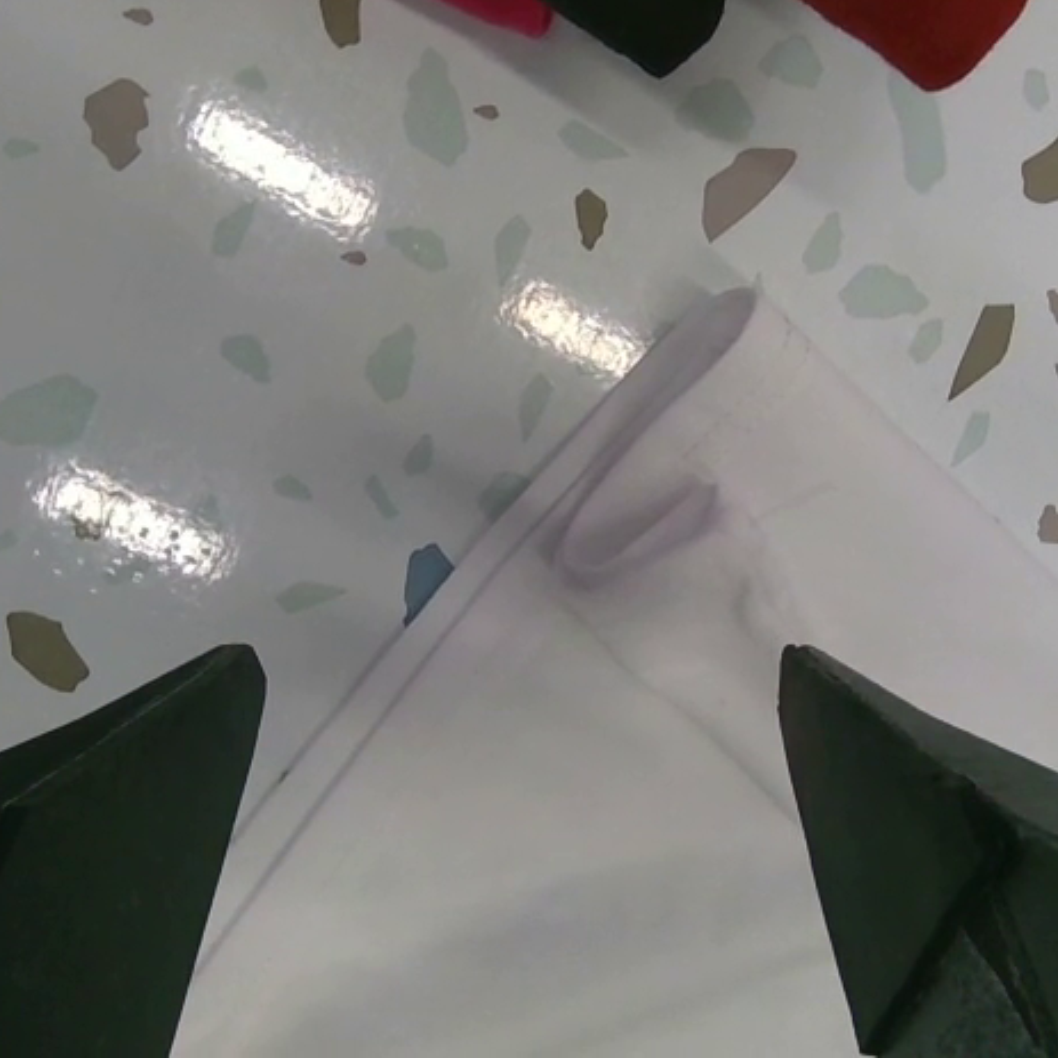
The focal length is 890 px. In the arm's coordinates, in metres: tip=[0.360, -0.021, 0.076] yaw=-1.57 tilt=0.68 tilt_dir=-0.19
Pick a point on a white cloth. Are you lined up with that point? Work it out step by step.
White cloth: pixel (538, 853)
Spot straight below the gripper: (484, 574)
Error right in the picture ≈ 0.013 m
Error up in the picture ≈ -0.074 m
Picture right, in the arm's axes = (cos(yaw), sin(yaw)) = (cos(-1.57), sin(-1.57)) = (0.001, -1.000)
Picture up, in the arm's axes = (-sin(yaw), cos(yaw)) = (1.000, 0.001)
Move = error right × picture right + error up × picture up = 0.013 × (0.001, -1.000) + (-0.074) × (1.000, 0.001) = (-0.074, -0.013) m
Target = tip + move = (0.360, -0.021) + (-0.074, -0.013) = (0.286, -0.034) m
Length of the move = √((-0.074)² + (-0.013)²) = 0.075 m
Lined up (within 0.02 m)? 0.075 ≥ 0.02, so no
